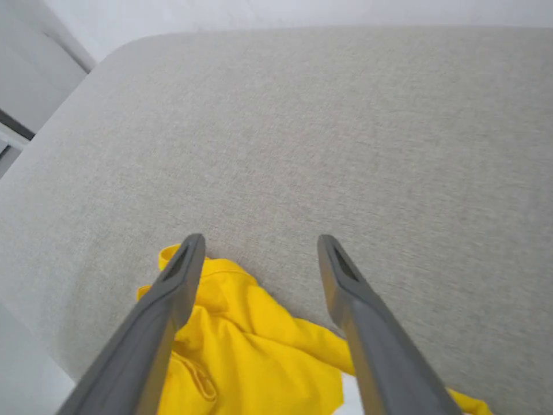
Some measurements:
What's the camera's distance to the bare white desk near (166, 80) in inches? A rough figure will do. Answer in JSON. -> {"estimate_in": null}
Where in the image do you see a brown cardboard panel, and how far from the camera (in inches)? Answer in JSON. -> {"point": null, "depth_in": null}
Depth-wise, the surface at (536, 233) or the surface at (44, 144): which comes first? Answer in JSON. -> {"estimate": "surface at (536, 233)"}
Tell me how far it is between the surface at (63, 174) and the surface at (277, 389). In inches, please. A rough figure will do. Answer in JSON. -> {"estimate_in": 15}
Give a pixel on the garment, and its distance along the optical axis in inches. Answer in JSON. -> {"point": [246, 346], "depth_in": 7}
